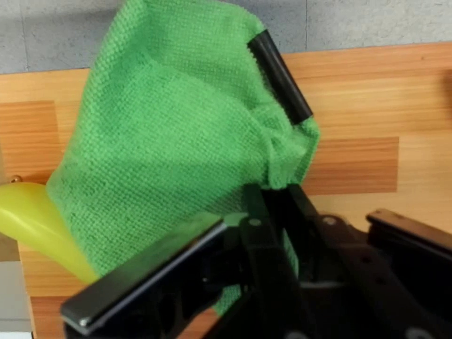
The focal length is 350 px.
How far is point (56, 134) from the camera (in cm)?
20.1
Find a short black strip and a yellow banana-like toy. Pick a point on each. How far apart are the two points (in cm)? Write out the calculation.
Short black strip: pixel (281, 77), depth ≈ 16.7 cm
Yellow banana-like toy: pixel (29, 211), depth ≈ 18.7 cm
Gap across the image ≈ 14.9 cm
Depth gap = 18.7 − 16.7 = 2.0 cm
Straight-line distance = √(gap across the image² + depth gap²) = √(14.9² + 2.0²) = 15.0 cm
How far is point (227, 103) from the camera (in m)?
0.169
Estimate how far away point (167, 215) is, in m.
0.163
